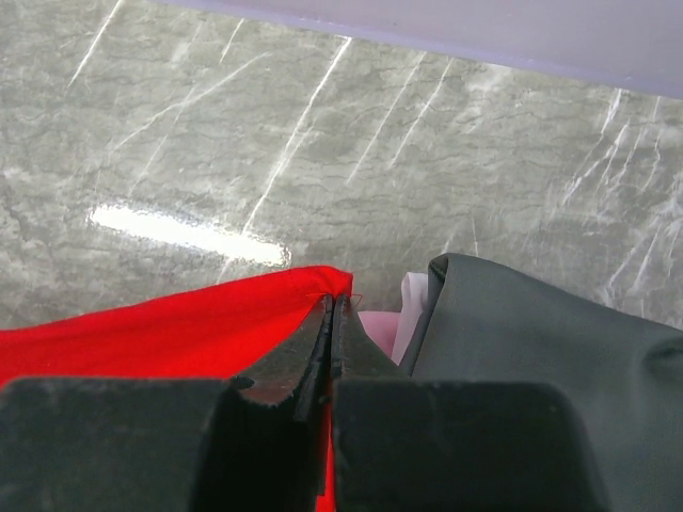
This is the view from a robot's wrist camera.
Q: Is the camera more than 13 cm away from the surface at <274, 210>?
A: yes
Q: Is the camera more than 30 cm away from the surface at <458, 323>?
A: no
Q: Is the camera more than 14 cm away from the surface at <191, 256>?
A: yes
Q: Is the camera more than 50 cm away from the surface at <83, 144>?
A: no
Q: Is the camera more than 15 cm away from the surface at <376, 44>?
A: yes
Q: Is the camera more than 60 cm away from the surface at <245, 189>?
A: no
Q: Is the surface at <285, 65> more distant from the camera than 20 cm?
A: yes
